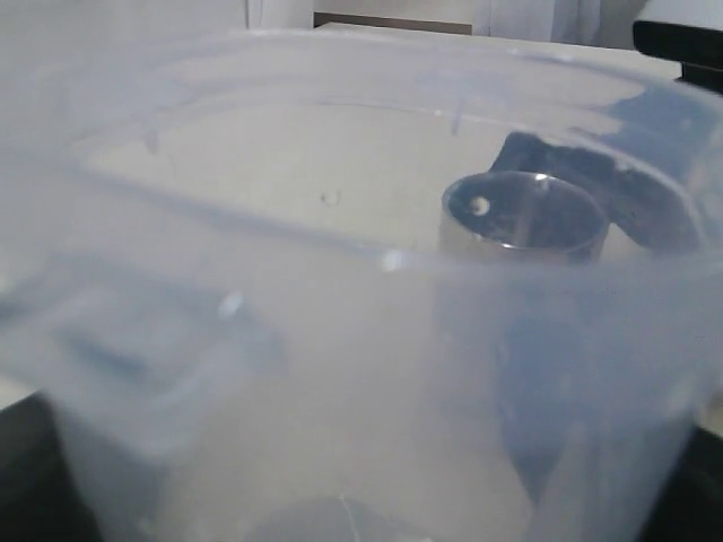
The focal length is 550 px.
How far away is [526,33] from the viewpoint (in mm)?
945

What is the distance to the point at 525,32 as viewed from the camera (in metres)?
0.945

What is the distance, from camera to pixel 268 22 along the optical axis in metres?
0.813

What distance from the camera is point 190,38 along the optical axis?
2.187ft

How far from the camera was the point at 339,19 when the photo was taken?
112.3cm

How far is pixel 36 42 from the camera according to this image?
0.484 metres

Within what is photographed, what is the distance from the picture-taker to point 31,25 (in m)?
0.476
